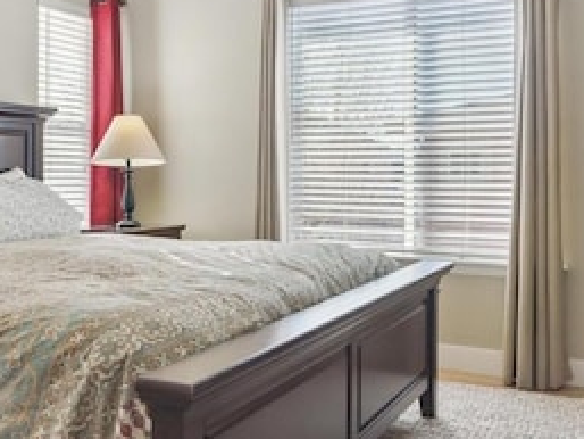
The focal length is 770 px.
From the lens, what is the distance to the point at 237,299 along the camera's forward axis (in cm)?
218

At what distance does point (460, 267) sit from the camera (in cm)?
455

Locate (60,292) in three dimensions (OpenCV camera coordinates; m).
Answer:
(-0.65, 0.20, 2.09)

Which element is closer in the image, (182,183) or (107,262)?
(107,262)

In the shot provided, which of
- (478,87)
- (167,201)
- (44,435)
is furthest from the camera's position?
(167,201)

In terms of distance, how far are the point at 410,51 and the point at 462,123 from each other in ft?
1.74

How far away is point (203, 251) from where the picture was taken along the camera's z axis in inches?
121

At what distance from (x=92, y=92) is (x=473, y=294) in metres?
2.77

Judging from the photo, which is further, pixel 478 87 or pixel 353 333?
pixel 478 87

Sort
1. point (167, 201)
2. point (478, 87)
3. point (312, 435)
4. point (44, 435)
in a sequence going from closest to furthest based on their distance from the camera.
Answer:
point (44, 435), point (312, 435), point (478, 87), point (167, 201)

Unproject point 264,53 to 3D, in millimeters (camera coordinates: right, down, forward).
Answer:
(-178, -1042, 4765)

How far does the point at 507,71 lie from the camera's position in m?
4.38

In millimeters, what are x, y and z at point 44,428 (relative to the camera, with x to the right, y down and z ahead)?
(-564, 472, 1725)

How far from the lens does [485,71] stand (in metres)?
4.43

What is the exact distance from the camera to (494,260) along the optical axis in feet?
14.7

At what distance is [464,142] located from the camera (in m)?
4.50

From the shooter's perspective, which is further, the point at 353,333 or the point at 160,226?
the point at 160,226

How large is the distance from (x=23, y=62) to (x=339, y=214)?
218 centimetres

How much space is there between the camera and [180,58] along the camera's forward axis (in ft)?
16.9

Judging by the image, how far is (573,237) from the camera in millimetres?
4262

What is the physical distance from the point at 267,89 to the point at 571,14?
5.71 feet

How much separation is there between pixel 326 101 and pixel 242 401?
124 inches

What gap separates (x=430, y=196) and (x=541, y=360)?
3.46 feet
